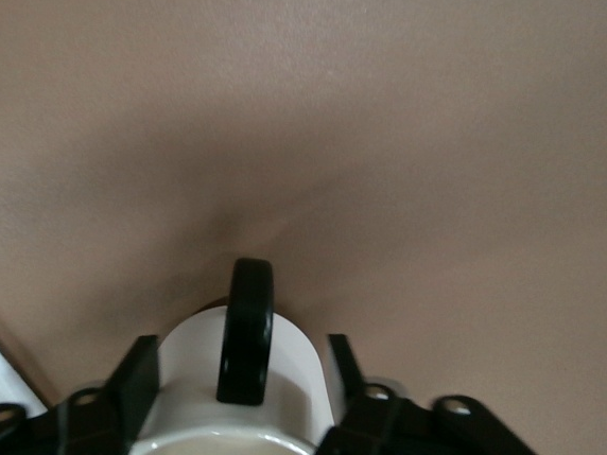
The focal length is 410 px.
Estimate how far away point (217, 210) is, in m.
0.194
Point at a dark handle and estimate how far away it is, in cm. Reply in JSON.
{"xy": [248, 329], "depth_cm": 12.6}
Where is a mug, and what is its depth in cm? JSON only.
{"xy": [194, 371], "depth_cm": 14.1}
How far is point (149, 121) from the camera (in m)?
0.183
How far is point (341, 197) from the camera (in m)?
0.193
